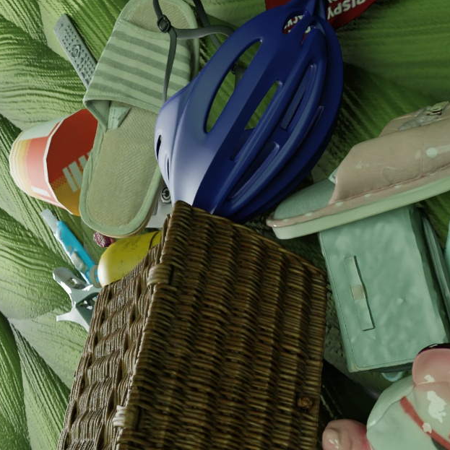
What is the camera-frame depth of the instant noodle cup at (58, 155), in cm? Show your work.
Edge pixels: (78, 110), (78, 215)
Actual size across the view ≈ 12.5 cm
Size in pixels = 215 - 110 = 105 px
Focal length ≈ 660 px
Distance = focal length * actual size / size in pixels = 660 * 12.5 / 105 = 78.6 cm
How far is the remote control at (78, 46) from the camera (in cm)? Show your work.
Edge pixels: (57, 19), (92, 77)
Actual size across the view ≈ 8.8 cm
Size in pixels = sqrt((92 - 57)^2 + (77 - 19)^2) = 68 px
Distance = focal length * actual size / size in pixels = 660 * 8.8 / 68 = 85.4 cm
